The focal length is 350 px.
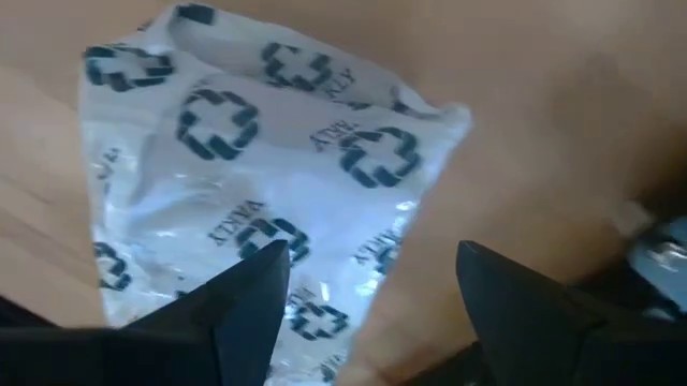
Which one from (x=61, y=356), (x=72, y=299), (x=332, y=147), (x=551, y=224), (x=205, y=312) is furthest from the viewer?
(x=72, y=299)

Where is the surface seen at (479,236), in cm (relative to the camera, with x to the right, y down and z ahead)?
(5.3, 1.9, 13.4)

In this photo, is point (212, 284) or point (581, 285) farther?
point (581, 285)

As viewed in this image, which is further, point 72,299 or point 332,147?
point 72,299

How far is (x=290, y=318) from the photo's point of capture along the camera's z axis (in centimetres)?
12.3

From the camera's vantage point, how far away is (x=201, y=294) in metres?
0.065

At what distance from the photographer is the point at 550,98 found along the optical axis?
106mm

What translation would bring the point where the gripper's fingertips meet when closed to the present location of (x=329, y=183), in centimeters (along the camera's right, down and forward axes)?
(-1.4, -2.0, -1.1)

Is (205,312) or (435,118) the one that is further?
(435,118)

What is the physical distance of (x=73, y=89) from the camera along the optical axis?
144mm

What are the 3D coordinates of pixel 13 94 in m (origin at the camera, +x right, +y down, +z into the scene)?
(-0.146, -0.042, 0.152)

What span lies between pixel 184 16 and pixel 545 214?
0.138 m

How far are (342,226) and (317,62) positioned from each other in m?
0.052

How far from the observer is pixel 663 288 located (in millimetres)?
112

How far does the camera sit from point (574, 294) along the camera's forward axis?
6.7 cm

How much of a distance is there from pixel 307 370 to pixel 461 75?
0.123 metres

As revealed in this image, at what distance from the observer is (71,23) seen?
13.0 centimetres

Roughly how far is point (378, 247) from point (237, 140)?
0.171 ft

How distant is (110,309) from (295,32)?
0.119 meters

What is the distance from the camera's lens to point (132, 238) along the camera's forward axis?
0.109 meters

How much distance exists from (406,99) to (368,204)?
3.5 centimetres

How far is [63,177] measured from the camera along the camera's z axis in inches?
6.69

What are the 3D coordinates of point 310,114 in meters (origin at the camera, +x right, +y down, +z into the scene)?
(-0.009, -0.021, 0.098)

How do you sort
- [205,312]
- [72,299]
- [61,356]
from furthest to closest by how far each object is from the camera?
1. [72,299]
2. [205,312]
3. [61,356]

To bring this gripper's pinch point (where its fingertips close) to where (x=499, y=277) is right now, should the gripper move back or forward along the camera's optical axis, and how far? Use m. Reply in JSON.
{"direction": "back", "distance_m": 0.027}

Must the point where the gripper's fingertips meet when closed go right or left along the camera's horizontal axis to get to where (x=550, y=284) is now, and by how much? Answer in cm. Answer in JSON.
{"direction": "right", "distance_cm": 3.2}

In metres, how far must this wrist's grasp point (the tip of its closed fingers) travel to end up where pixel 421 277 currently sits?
0.052
